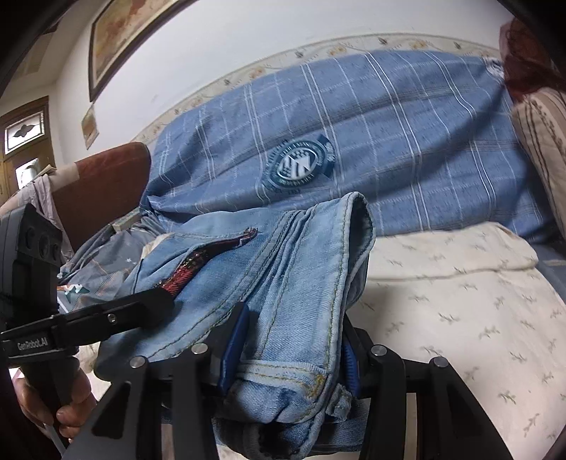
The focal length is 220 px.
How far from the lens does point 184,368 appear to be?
6.3 cm

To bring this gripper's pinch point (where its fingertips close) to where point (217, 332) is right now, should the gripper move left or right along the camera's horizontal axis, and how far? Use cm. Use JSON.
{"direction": "left", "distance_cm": 3.2}

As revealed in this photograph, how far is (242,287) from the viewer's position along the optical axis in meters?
0.126

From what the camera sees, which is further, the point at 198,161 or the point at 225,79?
the point at 225,79

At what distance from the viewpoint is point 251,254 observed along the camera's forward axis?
0.467ft

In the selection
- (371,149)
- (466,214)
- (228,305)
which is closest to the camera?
(228,305)

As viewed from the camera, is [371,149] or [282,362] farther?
[371,149]

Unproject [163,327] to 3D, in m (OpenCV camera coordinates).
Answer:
(-0.074, 0.047, 0.110)

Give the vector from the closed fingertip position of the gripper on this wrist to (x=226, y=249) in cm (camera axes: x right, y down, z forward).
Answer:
(-4.4, -3.6, 2.0)

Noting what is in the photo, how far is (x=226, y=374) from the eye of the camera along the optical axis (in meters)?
0.068

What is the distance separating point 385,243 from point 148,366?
357mm

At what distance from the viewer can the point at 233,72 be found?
0.602 meters

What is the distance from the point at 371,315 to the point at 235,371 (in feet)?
0.653

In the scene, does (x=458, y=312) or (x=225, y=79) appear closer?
(x=458, y=312)

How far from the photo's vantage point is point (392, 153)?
33.2 centimetres

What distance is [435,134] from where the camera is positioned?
0.285m

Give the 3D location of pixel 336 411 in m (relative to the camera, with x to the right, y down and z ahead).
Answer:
(0.020, 0.066, 0.069)

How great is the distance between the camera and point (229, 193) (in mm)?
447

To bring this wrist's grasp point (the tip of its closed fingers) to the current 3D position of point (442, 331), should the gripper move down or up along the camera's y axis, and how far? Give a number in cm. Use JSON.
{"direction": "down", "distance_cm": 4.9}

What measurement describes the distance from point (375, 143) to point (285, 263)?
349mm

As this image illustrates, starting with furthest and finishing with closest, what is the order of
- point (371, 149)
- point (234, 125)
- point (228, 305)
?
point (234, 125), point (371, 149), point (228, 305)

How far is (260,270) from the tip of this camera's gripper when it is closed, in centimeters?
2.9

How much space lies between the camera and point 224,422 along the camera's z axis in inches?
2.74

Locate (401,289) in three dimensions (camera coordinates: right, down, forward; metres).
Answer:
(0.148, 0.052, 0.250)

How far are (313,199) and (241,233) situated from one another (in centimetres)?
26.1

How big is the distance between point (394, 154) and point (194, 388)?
1.359 feet

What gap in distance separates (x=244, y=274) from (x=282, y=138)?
1.282ft
